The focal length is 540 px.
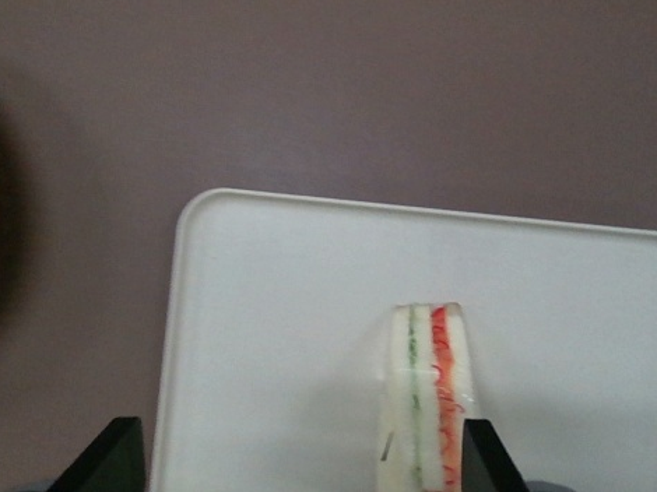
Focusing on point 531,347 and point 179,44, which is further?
point 179,44

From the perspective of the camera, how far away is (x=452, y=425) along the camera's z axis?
327mm

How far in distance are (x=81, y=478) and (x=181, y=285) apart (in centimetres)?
29.2

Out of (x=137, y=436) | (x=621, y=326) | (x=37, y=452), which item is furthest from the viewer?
(x=37, y=452)

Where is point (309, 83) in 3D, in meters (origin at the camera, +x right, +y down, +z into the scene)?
(-0.014, -0.121, 0.406)

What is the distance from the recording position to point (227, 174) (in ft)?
1.337

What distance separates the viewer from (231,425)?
39.7cm

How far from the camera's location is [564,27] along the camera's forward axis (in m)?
0.395

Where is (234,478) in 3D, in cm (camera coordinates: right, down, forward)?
(-6.9, 17.0, 39.5)

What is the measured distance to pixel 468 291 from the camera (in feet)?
1.280

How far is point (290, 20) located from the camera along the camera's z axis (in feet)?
1.344

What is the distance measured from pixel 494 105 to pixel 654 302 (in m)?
0.184

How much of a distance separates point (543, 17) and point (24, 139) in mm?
400

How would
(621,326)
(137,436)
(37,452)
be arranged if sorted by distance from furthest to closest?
(37,452) → (621,326) → (137,436)

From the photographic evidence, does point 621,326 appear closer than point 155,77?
Yes

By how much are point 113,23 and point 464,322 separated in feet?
1.138

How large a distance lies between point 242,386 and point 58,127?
24.0cm

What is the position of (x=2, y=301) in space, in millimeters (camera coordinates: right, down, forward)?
(-245, 42, 413)

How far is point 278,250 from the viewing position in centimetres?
40.1

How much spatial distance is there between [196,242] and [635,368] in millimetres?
331

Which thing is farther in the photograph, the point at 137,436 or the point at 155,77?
the point at 155,77

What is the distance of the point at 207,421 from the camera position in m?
0.398

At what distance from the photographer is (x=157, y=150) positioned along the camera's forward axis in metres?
0.412
